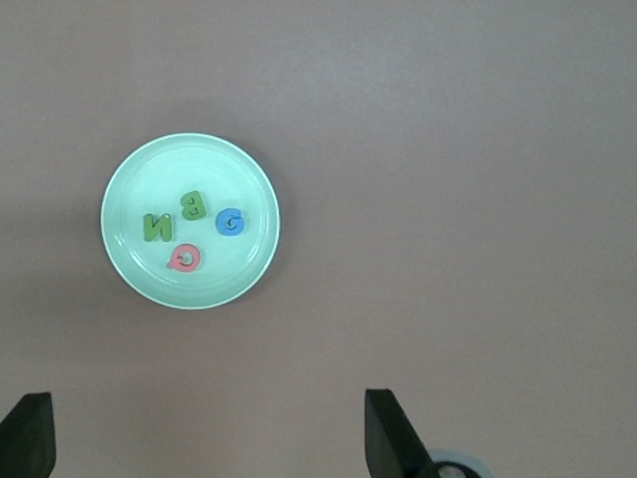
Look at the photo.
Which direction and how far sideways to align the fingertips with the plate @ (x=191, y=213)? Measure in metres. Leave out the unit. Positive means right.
-0.045

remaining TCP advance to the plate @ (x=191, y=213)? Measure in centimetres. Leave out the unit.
44.0

